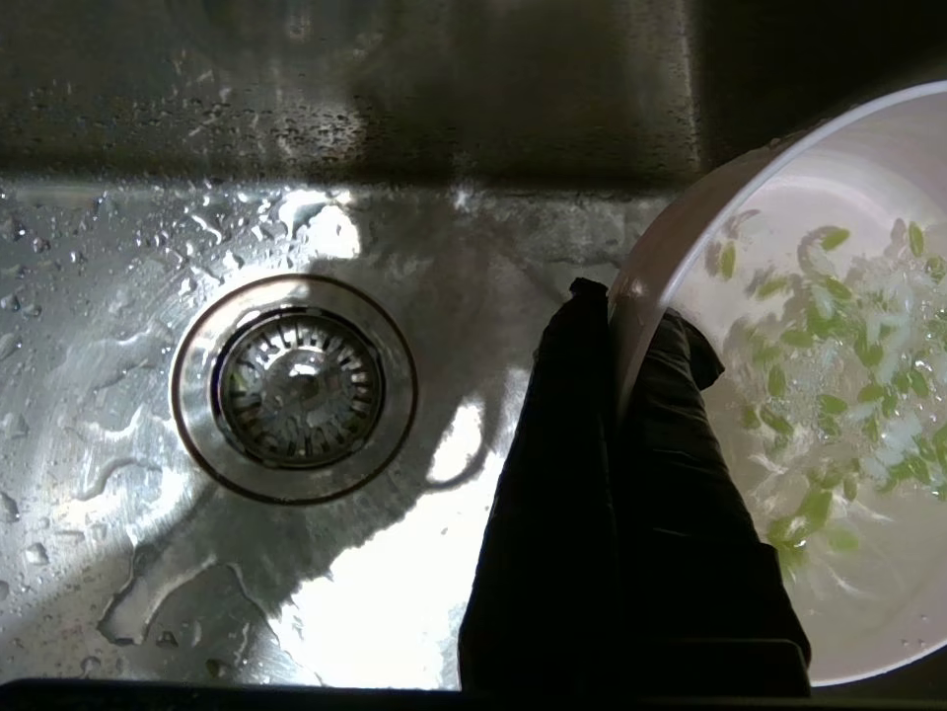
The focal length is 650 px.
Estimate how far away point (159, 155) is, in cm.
27.9
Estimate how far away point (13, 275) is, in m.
0.286
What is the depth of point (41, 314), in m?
0.289
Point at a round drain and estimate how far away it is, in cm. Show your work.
Position in the image: (294, 371)
Edges: (173, 389), (413, 389)
Apparent span = 413 − 173 = 240 px
Physical span ≈ 11.5 cm
Distance from the camera = focal length × physical span / apparent span = 650 × 11.5 / 240 = 31.1 cm
